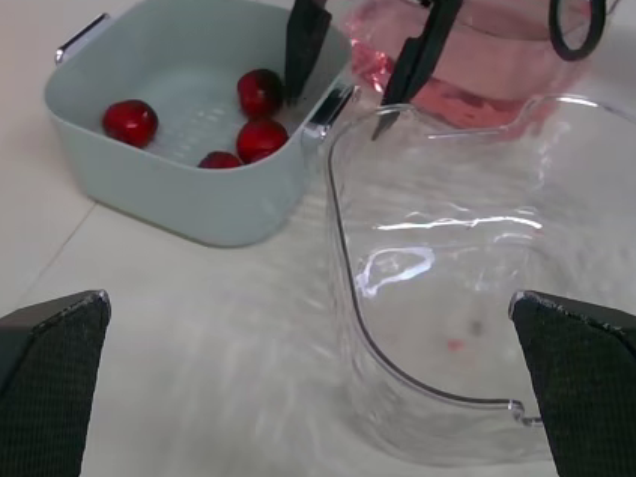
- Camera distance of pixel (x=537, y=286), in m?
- ~0.312 m
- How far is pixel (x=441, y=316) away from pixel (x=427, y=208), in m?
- ~0.068 m
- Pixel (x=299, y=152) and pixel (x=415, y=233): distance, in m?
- ~0.077 m
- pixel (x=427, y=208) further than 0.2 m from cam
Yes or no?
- Yes
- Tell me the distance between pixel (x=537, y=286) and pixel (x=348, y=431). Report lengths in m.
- ~0.127 m
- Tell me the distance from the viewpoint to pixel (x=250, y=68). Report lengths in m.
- ~0.393 m
